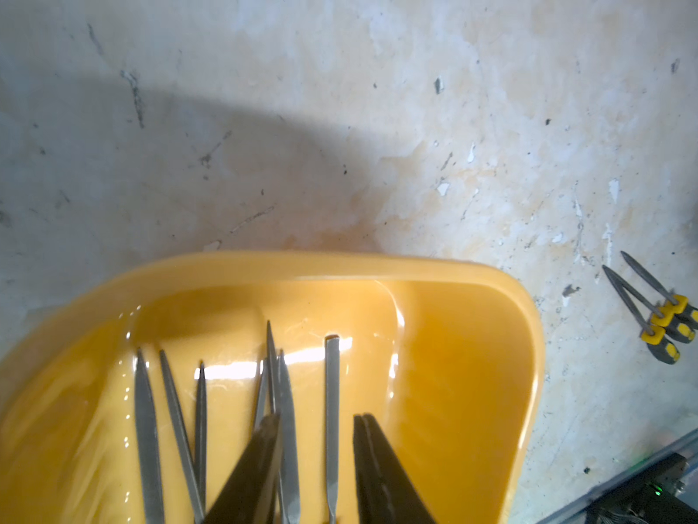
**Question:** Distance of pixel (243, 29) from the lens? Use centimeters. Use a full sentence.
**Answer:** From the lens, pixel (243, 29) is about 10.6 cm away.

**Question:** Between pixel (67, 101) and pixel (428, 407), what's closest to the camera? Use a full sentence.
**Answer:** Of the two, pixel (67, 101) and pixel (428, 407), the one nearest the camera is pixel (67, 101).

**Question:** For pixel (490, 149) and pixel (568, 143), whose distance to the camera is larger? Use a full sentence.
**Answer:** Seen from the camera, of pixel (490, 149) and pixel (568, 143) the further one is pixel (568, 143).

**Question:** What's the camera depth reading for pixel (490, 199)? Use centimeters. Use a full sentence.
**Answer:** From the viewpoint of this photo, pixel (490, 199) is 17.9 cm away.

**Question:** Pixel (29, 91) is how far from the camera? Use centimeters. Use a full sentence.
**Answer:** The depth at pixel (29, 91) is 8.4 cm.

